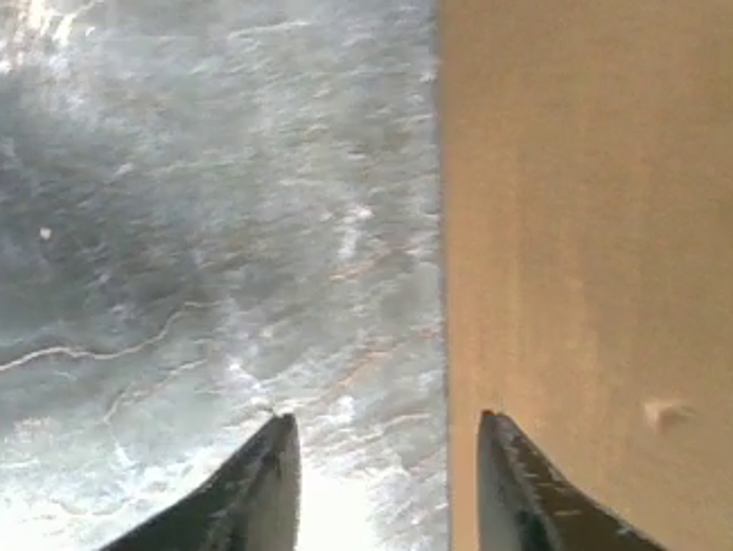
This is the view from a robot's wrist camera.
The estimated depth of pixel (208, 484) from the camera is 0.112 metres.
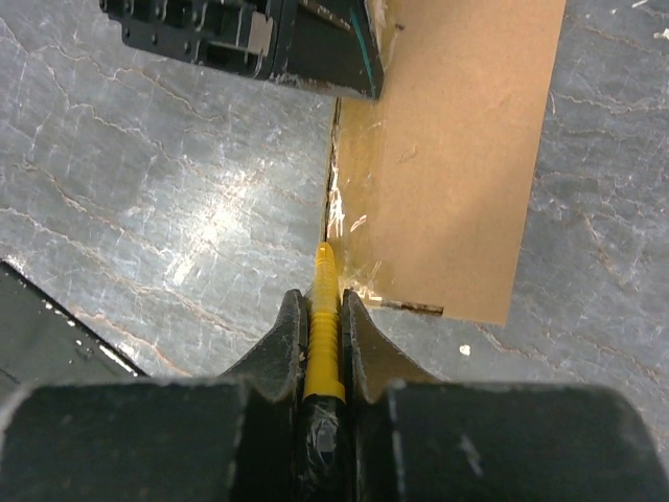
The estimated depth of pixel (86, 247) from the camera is 0.265 metres.
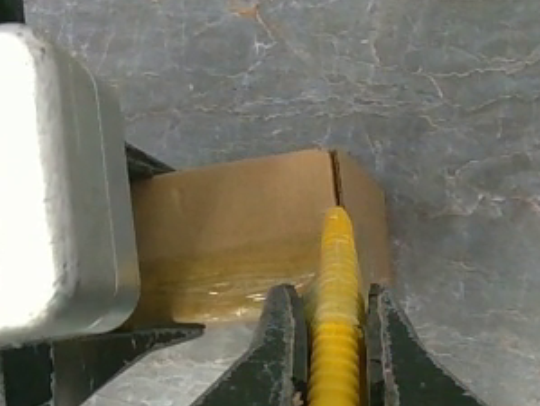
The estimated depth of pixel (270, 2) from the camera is 0.344 metres.
